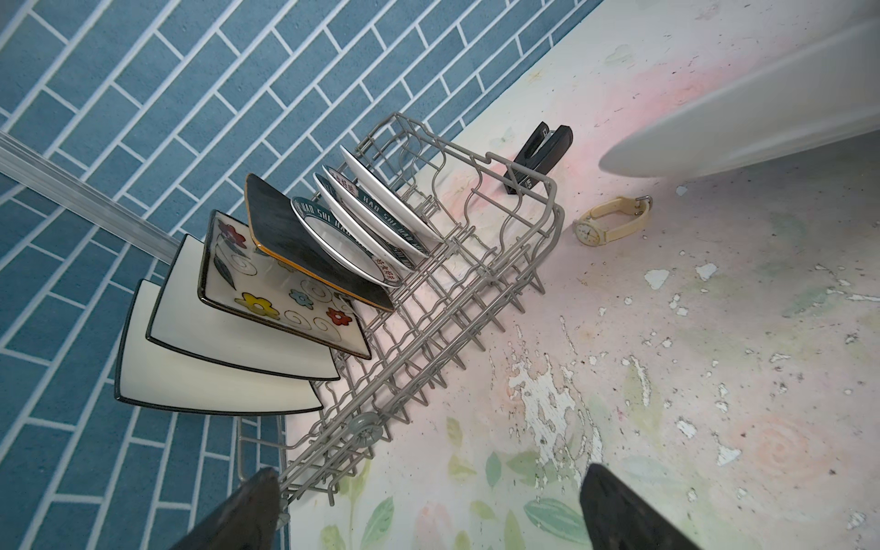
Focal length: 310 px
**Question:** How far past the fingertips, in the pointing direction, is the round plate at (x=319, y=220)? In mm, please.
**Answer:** 323

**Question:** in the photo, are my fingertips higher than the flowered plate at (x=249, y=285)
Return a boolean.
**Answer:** false

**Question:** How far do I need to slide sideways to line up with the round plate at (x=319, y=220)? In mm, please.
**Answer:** 140 to the left

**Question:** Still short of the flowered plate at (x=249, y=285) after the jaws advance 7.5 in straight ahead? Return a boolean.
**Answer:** true

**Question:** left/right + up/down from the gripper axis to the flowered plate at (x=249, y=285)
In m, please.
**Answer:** 0.203 to the left, 0.059 down

